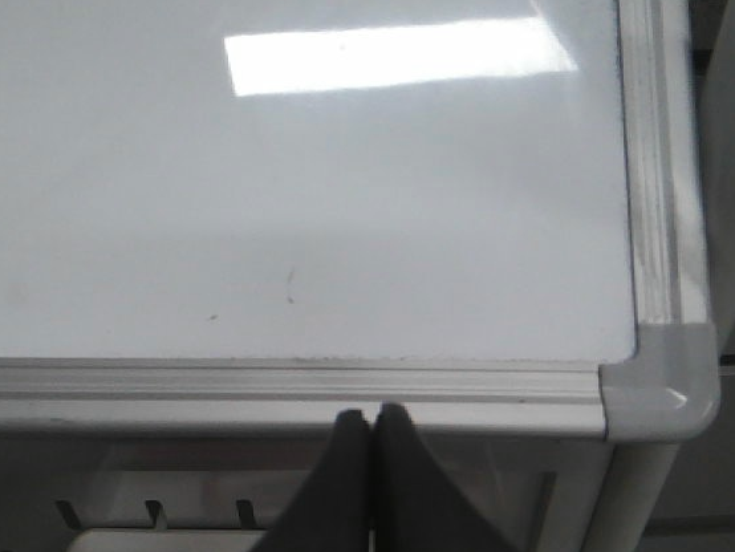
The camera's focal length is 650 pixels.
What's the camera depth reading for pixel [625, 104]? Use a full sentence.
The distance from the camera to pixel [625, 104] comes out to 19.0 cm.

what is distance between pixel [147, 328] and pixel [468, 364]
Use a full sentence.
Pixel [147, 328] and pixel [468, 364] are 9.0 cm apart.

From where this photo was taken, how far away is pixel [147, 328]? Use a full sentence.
The distance from the camera to pixel [147, 328] comes out to 18.3 cm.

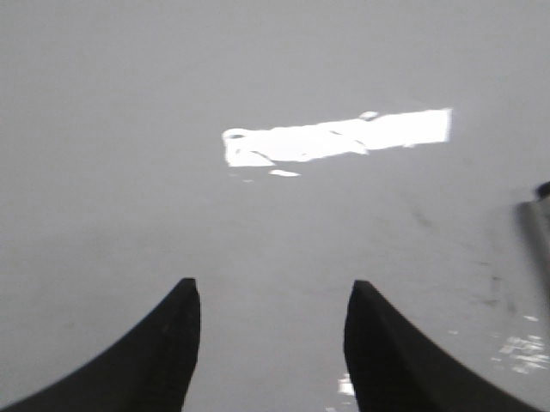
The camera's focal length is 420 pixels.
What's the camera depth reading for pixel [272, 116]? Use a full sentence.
The distance from the camera to pixel [272, 116] comes out to 24.0 cm.

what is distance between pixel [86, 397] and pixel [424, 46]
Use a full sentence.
Pixel [86, 397] and pixel [424, 46] are 26.6 cm apart.

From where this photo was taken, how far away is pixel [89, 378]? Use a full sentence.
The distance from the camera to pixel [89, 378] comes out to 6.8 cm.

